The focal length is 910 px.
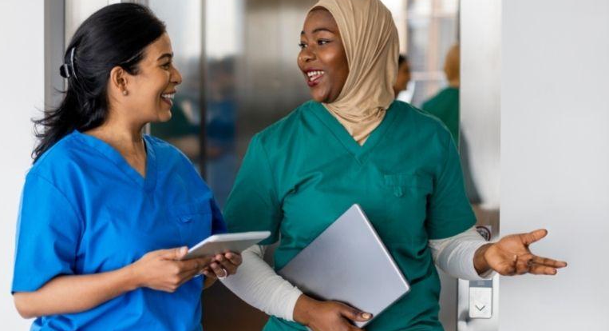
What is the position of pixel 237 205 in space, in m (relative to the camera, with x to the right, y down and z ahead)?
(-0.15, 0.09, 1.99)

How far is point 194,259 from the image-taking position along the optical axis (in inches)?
62.7

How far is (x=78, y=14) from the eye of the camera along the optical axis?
2.59 m

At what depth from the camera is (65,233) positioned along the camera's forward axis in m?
1.57

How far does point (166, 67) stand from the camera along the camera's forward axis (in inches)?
68.6

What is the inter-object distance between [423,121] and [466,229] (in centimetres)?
27

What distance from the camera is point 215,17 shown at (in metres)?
3.46

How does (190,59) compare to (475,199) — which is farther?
(190,59)

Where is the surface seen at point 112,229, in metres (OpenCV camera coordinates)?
(-0.34, 0.11, 1.61)

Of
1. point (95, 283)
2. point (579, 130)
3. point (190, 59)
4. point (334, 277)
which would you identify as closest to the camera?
point (95, 283)

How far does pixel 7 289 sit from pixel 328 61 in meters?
1.26

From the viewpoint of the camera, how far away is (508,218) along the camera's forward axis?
226cm

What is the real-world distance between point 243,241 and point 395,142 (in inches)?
20.6

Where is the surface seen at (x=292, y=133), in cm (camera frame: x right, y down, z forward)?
(-3, -7, 201)

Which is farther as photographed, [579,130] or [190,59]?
[190,59]

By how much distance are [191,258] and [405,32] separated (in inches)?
117

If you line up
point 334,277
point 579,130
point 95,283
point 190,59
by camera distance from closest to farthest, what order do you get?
point 95,283
point 334,277
point 579,130
point 190,59

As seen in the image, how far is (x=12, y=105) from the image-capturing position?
2.59 m

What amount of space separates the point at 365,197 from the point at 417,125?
0.21 meters

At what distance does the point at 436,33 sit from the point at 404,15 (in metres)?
0.18

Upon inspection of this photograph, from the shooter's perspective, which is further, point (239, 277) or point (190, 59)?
point (190, 59)

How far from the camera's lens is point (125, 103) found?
67.1 inches

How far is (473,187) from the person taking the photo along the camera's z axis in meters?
2.33
